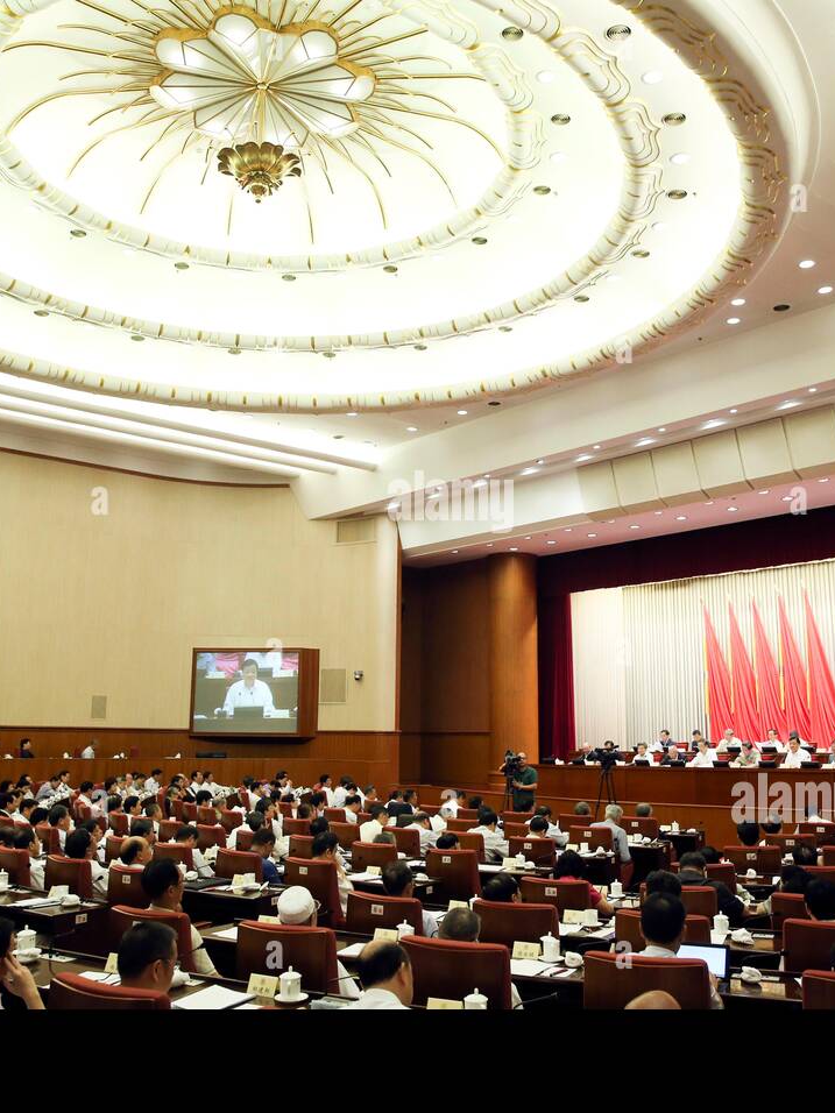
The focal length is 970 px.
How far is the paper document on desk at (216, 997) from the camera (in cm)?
354.3
